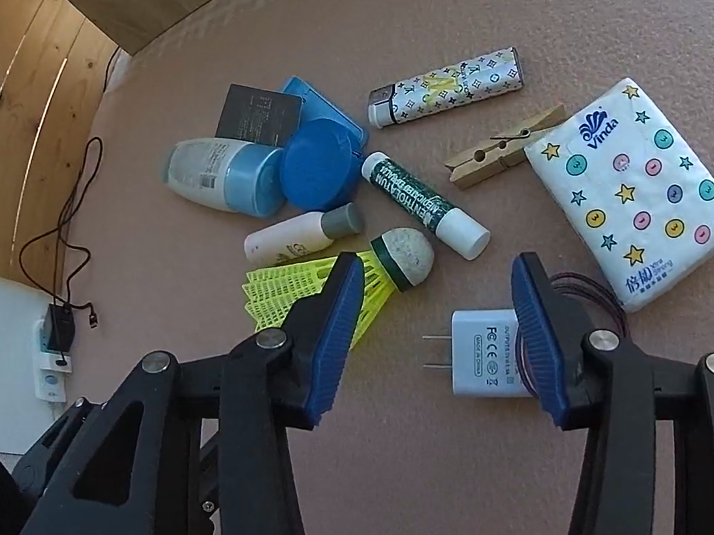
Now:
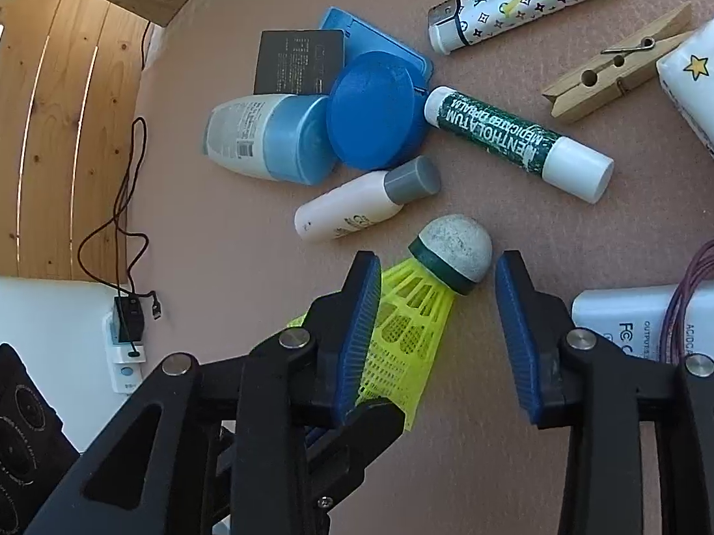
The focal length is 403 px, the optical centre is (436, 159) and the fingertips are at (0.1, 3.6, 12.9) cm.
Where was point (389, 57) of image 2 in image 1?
[335, 125]
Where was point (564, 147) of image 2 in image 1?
[454, 215]
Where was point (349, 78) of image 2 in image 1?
[301, 137]
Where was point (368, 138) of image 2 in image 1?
[312, 185]
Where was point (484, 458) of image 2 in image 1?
[386, 452]
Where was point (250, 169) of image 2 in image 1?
[208, 199]
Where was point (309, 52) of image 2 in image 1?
[270, 110]
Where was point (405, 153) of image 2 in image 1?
[339, 199]
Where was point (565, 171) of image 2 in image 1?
[452, 234]
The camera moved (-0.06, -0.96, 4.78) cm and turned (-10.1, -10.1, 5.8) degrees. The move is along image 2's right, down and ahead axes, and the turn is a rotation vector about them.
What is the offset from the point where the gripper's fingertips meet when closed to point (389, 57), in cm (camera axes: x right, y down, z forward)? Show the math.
Match in image 1: (335, 125)
Lens distortion: too large to triangulate
Depth by eye: about 15.6 cm
Right of the camera: about -1.9 cm
Down from the camera: about -4.1 cm
From the fingertips = (right, down, depth) - fingertips = (-1.9, -4.1, 15.6) - (0.1, 3.6, 12.9) = (-2.0, -7.7, 2.7) cm
Would closing now pinch that exact spot? no
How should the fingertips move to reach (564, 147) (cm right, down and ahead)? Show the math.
Match in image 1: (454, 215)
Lens distortion: too large to triangulate
Depth by eye: about 11.7 cm
Right of the camera: about 3.9 cm
Down from the camera: about -0.4 cm
From the fingertips = (right, down, depth) - fingertips = (3.9, -0.4, 11.7) - (0.1, 3.6, 12.9) = (3.8, -4.0, -1.2) cm
Would closing now pinch that exact spot? no
